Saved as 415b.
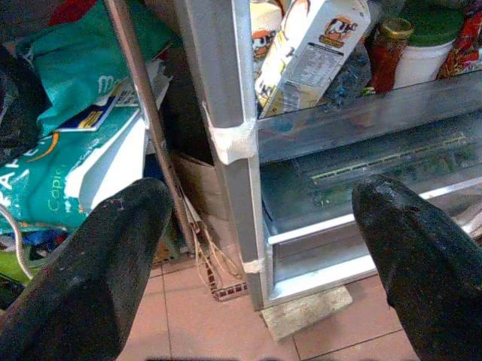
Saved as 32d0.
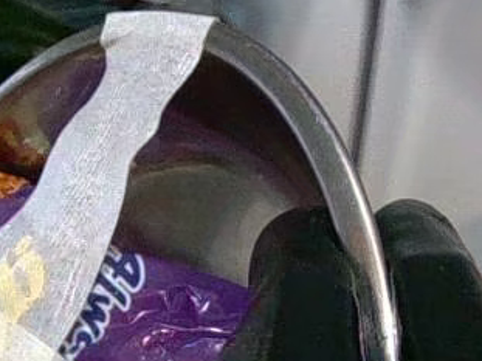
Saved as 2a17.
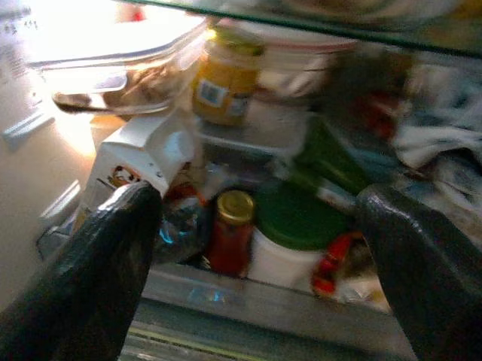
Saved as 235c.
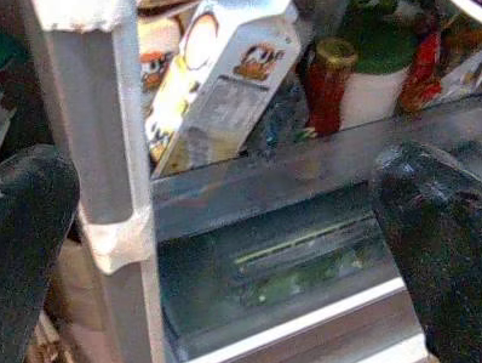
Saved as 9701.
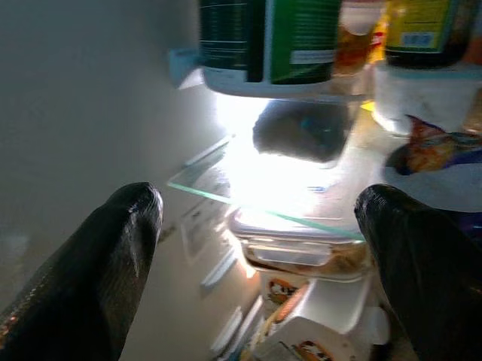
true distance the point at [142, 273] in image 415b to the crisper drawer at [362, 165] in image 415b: 18.5 inches
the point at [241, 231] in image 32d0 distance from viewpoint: 5.4 inches
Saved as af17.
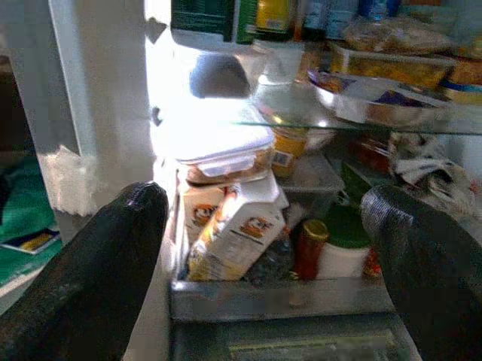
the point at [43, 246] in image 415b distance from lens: 22.8 inches
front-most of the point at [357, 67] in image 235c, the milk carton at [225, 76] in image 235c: The milk carton at [225, 76] in image 235c
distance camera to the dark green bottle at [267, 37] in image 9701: 6.5 inches
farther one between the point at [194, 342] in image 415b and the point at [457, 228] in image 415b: The point at [194, 342] in image 415b
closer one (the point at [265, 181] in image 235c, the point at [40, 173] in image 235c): The point at [40, 173] in image 235c
